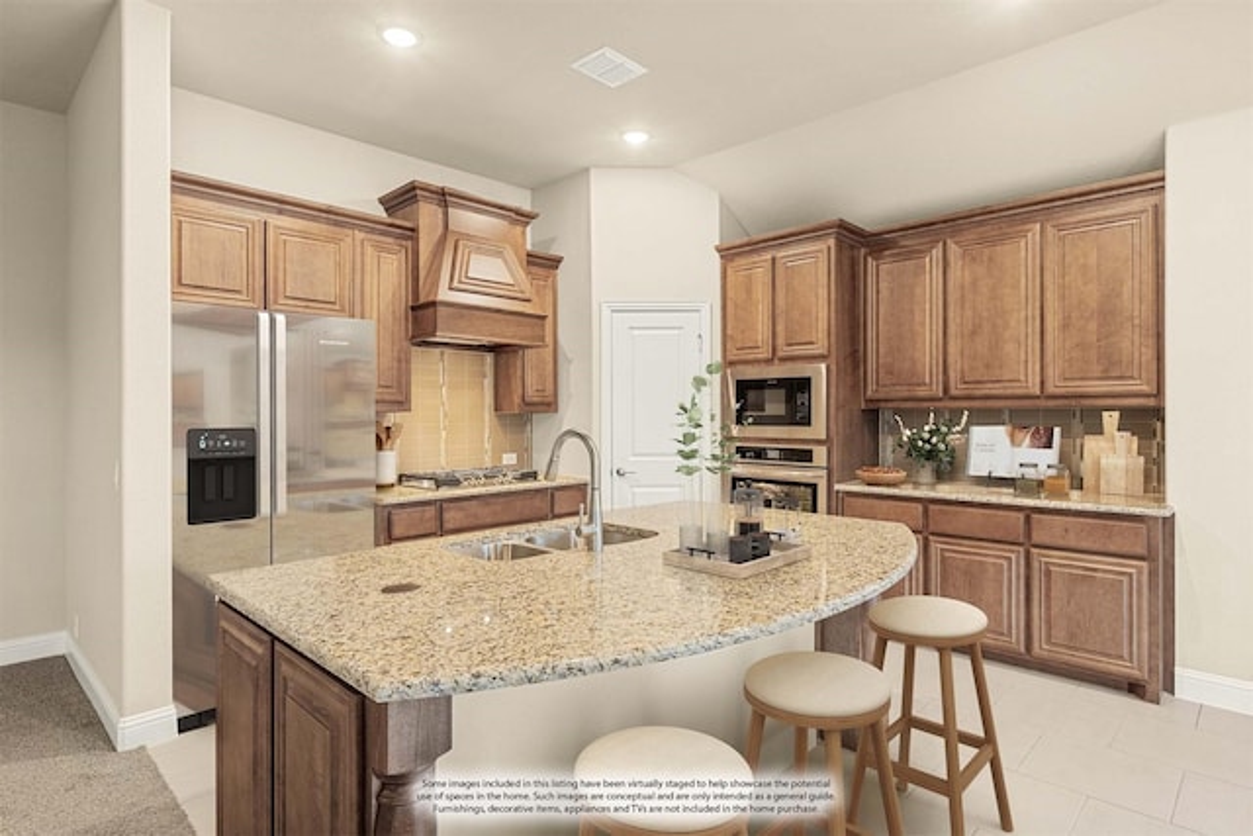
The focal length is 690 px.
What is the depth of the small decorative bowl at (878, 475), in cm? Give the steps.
Opposite edges: (856, 474), (906, 478)
True size ≈ 29.8 cm
Size in the image = √((906 - 856)² + (478 - 474)²) = 50 px
Depth = focal length · true size / size in the image = 690 · 29.8 / 50 = 411.2 cm
